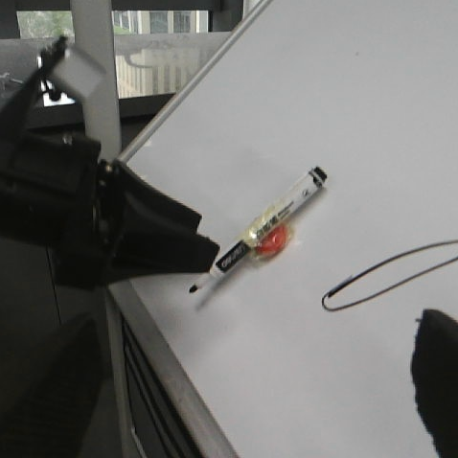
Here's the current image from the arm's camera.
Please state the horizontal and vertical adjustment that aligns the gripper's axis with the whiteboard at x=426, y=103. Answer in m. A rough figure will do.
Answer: 0.13 right, 0.03 up
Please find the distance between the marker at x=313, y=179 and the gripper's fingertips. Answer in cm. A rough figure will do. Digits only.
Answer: 25
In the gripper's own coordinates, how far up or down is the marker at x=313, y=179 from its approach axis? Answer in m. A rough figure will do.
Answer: 0.03 down
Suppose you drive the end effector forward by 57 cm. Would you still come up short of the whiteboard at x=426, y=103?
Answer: no
